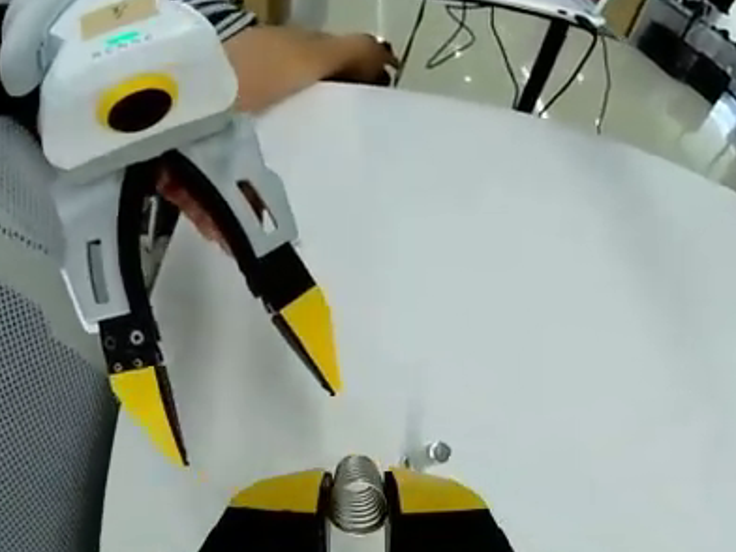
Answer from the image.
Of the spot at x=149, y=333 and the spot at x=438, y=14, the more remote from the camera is the spot at x=438, y=14.
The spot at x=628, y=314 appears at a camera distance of 30.9 centimetres.
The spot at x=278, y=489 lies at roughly 9.0 centimetres from the camera.
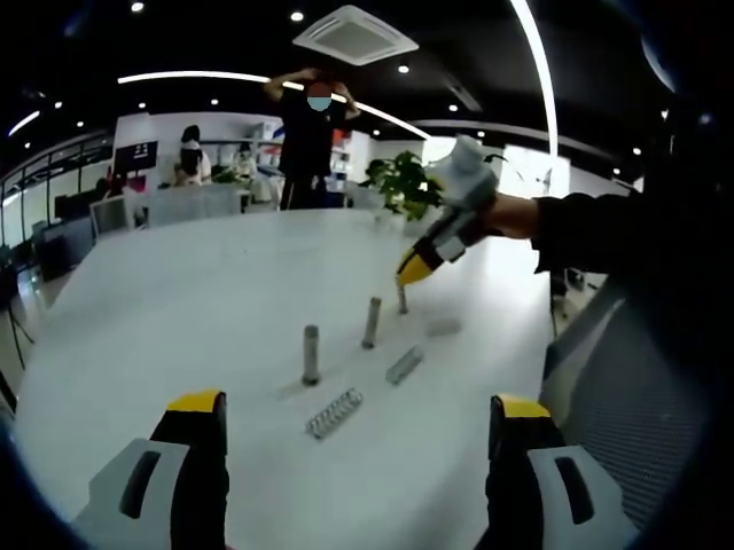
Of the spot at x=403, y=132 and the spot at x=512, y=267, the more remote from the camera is the spot at x=403, y=132.
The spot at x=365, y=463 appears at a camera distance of 13.7 centimetres.
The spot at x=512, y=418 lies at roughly 7.2 centimetres from the camera.
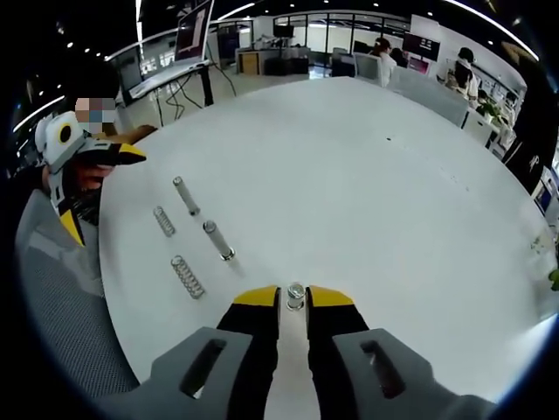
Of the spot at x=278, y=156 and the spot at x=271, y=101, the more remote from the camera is the spot at x=271, y=101.
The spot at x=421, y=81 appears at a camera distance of 59.5 centimetres.
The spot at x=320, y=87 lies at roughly 61.6 centimetres from the camera.
